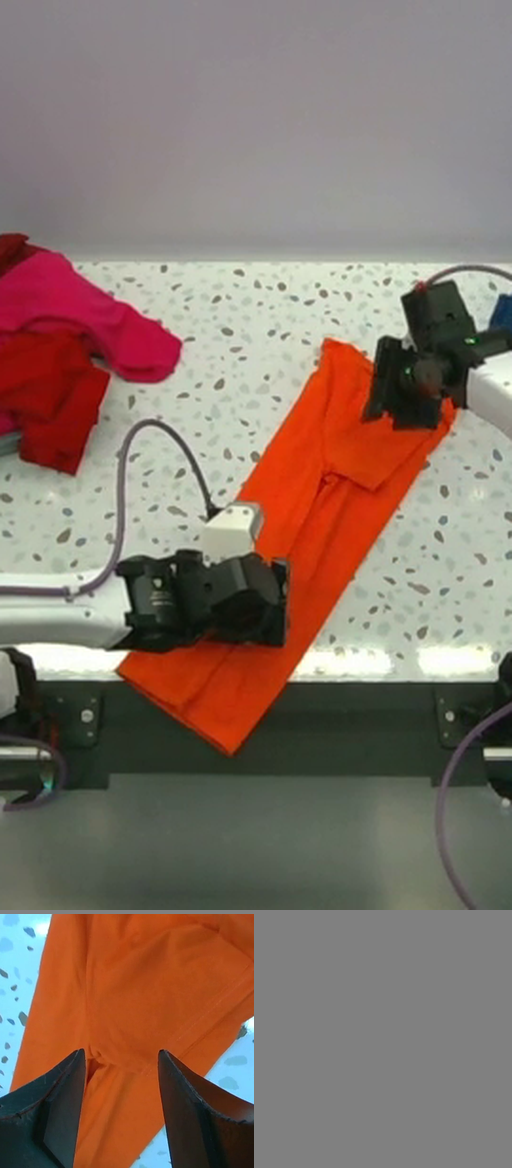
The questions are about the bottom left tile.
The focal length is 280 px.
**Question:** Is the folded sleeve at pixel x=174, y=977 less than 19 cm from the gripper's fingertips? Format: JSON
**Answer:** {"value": true}

